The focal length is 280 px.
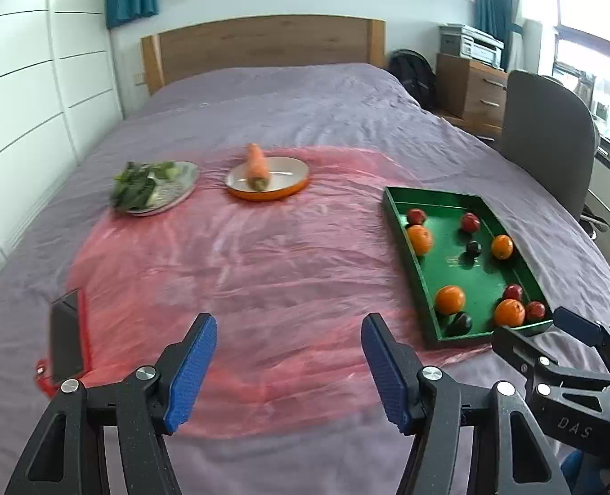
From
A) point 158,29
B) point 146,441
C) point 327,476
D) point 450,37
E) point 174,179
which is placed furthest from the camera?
point 450,37

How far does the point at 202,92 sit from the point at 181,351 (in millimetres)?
1417

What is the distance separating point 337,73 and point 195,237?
4.223 ft

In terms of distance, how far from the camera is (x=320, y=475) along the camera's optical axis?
180 mm

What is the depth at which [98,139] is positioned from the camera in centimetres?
119.6

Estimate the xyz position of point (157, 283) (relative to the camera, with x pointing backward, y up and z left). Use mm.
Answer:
(-338, -50, 201)

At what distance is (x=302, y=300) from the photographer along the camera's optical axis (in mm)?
323

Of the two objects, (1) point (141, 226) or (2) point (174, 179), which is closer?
(1) point (141, 226)

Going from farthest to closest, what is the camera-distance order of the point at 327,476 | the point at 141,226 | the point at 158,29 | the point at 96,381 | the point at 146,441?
the point at 158,29 > the point at 141,226 > the point at 96,381 > the point at 327,476 > the point at 146,441

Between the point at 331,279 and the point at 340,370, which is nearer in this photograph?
the point at 340,370

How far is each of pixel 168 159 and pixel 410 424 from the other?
0.729 metres

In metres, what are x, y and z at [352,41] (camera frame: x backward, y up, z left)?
(-1.368, 1.290, -0.320)

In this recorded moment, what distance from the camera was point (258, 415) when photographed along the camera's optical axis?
0.721 ft

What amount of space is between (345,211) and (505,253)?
286mm

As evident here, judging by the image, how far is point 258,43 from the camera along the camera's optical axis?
1321mm

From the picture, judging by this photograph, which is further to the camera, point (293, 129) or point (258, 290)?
point (293, 129)

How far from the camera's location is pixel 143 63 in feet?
4.093

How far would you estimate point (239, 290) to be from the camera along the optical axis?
0.333m

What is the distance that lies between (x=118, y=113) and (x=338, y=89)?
4.809 feet

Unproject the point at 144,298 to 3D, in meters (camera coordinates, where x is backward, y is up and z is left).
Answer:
(-0.315, -0.068, 0.210)

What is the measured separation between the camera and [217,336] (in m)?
0.283

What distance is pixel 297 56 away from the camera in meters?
1.403

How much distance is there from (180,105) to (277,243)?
3.628 ft
